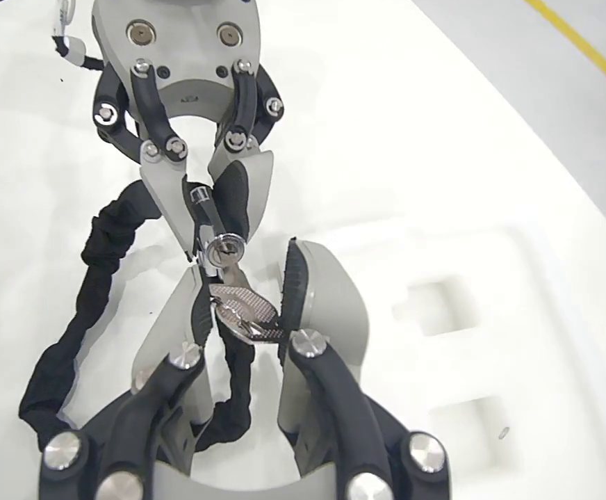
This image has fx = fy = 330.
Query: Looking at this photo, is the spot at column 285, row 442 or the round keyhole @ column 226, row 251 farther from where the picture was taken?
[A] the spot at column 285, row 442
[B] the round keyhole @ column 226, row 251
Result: A
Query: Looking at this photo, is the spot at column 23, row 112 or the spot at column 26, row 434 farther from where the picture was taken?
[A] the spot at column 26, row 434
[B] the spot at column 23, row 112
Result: B
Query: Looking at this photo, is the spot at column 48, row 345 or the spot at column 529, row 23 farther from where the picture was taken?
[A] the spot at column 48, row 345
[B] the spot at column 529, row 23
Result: B
